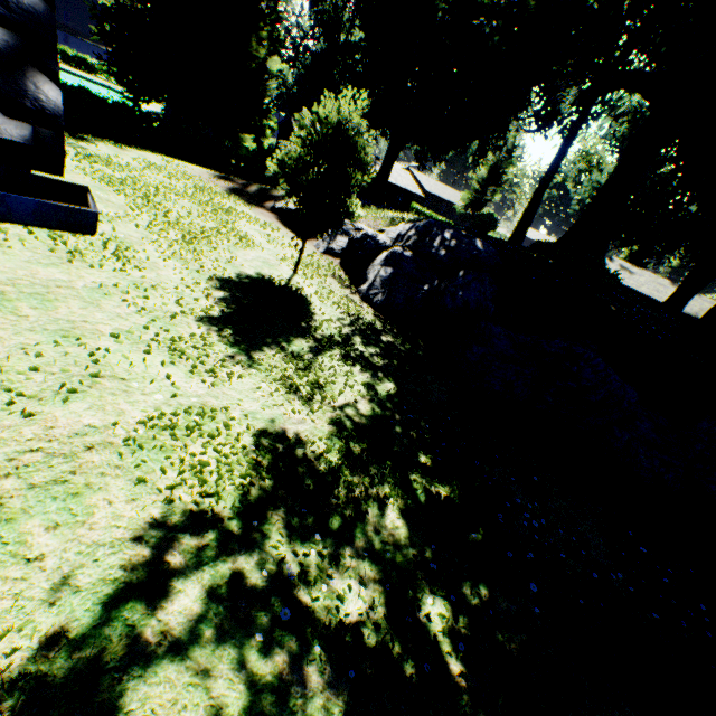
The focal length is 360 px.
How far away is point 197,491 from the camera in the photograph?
13.0 ft

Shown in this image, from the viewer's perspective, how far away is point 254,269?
1085cm

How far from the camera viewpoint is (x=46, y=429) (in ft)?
12.9

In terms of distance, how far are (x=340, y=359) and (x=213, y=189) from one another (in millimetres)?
13917

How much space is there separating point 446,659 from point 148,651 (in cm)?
292

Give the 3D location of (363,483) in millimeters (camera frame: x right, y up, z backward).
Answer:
(75, -1883, -5355)

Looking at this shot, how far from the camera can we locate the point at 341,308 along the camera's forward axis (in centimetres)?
1089

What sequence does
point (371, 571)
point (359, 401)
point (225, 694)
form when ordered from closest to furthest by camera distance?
point (225, 694), point (371, 571), point (359, 401)

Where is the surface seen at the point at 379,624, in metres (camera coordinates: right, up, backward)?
(0.23, -2.79, -3.74)

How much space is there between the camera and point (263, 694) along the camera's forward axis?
273 centimetres

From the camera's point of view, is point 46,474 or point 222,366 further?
point 222,366

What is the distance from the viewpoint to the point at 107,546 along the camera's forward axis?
3.16 meters

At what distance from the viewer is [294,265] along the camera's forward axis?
12445 millimetres

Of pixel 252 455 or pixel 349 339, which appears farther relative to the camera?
pixel 349 339

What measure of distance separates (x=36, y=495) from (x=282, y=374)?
395 cm

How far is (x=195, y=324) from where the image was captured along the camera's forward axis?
7027mm

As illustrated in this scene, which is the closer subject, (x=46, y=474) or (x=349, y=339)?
(x=46, y=474)

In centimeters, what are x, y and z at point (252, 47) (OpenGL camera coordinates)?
(-894, 2625, -3027)

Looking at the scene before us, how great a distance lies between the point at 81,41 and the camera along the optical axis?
71.0 metres

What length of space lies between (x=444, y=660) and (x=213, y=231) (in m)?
12.7

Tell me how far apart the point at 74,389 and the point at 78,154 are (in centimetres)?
1411

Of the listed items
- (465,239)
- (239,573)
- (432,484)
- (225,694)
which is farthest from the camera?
(465,239)

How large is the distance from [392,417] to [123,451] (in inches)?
180
